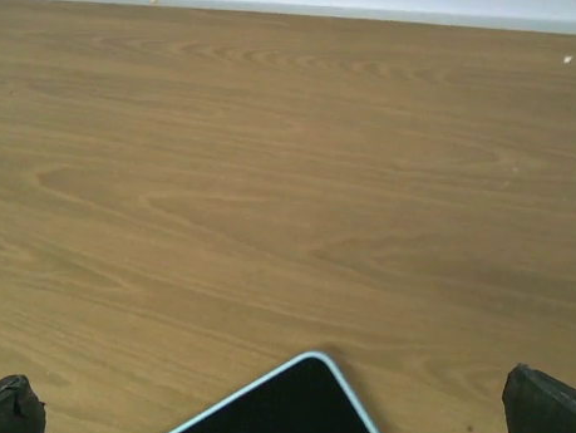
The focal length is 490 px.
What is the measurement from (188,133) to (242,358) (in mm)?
197

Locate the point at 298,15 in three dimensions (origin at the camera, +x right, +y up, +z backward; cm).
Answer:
(0.9, 18.7, -46.4)

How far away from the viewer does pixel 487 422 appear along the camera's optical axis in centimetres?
25.7

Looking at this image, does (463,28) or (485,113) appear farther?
(463,28)

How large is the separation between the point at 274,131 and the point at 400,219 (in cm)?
12.6

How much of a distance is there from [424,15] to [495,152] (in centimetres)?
17.5

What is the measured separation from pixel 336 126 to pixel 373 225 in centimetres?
9.4

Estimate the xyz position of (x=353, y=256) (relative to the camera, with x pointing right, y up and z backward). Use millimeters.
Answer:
(42, -26, -321)

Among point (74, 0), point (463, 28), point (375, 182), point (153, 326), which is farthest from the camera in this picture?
point (74, 0)

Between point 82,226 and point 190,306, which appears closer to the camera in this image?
point 190,306

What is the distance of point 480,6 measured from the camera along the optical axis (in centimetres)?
44.0

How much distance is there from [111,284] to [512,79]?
1.101 feet

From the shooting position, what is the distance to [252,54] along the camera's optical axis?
0.45 meters

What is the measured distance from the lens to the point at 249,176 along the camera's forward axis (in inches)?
14.58

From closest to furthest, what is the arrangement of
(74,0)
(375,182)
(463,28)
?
(375,182) < (463,28) < (74,0)

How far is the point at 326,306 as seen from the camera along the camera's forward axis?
305 millimetres

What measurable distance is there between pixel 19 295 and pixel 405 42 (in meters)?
0.37

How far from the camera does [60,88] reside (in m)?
0.46

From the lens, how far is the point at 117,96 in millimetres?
445

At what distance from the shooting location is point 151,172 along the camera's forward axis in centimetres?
38.8

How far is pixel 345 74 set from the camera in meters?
0.41

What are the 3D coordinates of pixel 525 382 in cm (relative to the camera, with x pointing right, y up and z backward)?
(4.3, -3.0, -8.8)

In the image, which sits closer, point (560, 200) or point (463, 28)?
point (560, 200)
